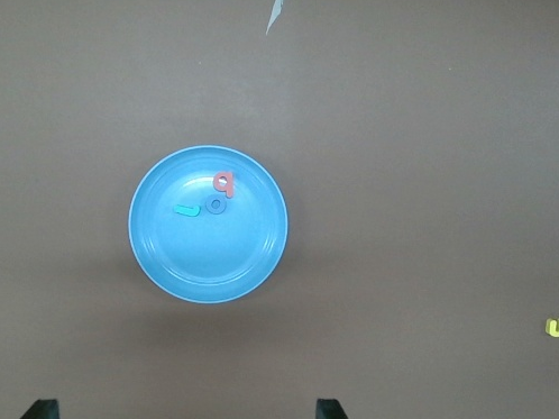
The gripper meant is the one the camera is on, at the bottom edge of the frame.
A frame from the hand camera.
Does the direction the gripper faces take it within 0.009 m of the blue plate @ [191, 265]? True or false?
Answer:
False.
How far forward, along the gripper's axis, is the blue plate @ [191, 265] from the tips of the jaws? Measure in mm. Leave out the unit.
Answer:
403
